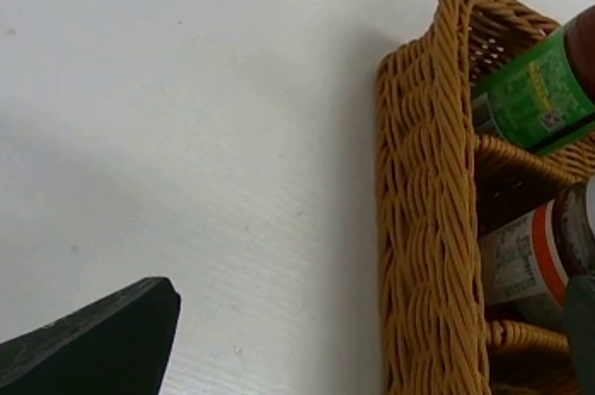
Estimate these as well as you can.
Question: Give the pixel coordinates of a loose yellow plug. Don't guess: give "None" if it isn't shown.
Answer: None

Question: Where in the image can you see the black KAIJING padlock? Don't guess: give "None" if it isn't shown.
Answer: None

